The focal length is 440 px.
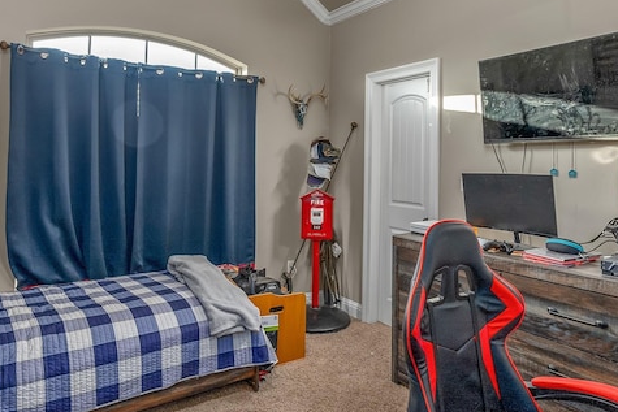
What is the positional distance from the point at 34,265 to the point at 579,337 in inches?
122

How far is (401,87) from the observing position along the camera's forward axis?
3574 millimetres

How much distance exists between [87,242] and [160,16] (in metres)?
1.74

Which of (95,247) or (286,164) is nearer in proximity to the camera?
(95,247)

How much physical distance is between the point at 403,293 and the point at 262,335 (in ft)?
2.95

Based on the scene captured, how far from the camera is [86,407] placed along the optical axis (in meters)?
2.15

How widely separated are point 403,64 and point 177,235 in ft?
7.23

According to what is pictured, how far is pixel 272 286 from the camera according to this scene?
3.26 meters

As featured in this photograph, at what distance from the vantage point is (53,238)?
295 cm

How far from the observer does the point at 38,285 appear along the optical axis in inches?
116

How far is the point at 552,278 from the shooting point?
1.97m

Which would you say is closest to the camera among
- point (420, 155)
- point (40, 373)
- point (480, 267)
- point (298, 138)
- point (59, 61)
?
point (480, 267)

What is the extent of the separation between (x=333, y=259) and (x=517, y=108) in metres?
2.11

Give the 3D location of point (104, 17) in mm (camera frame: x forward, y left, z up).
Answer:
(3122, 1439, 1334)

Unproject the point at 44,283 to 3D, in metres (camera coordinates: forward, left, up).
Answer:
(2.95, 1.72, -0.50)

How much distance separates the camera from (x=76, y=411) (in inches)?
83.8

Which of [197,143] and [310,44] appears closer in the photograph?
[197,143]

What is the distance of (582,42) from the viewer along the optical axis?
7.40 ft

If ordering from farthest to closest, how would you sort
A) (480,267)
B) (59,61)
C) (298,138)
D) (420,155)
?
(298,138)
(420,155)
(59,61)
(480,267)

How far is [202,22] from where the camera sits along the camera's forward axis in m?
3.51

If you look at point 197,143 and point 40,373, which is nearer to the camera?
point 40,373

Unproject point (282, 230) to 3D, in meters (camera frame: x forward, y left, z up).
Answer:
(4.05, 0.23, -0.22)

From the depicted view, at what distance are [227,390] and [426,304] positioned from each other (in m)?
1.73
